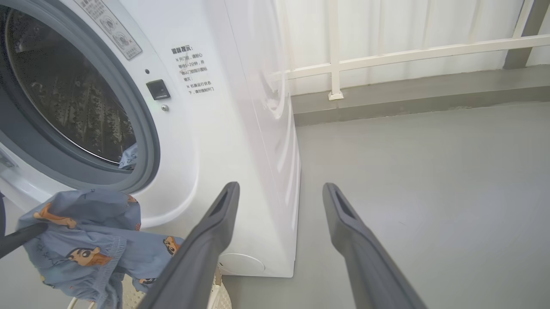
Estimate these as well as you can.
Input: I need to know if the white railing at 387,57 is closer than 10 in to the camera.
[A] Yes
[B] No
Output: [B] No
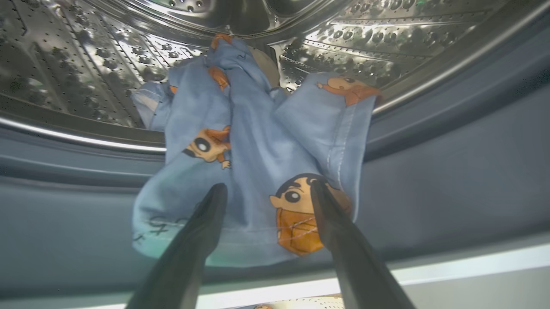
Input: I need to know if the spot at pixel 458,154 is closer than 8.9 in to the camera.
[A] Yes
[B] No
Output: [A] Yes
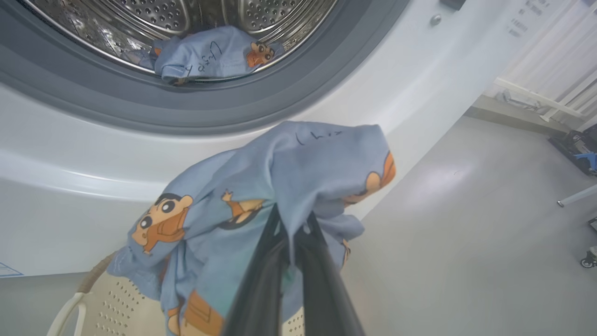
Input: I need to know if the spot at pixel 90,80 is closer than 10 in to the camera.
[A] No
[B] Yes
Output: [B] Yes
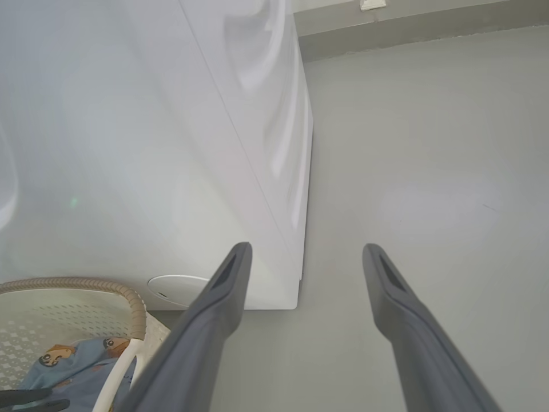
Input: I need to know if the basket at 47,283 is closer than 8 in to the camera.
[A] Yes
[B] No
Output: [B] No
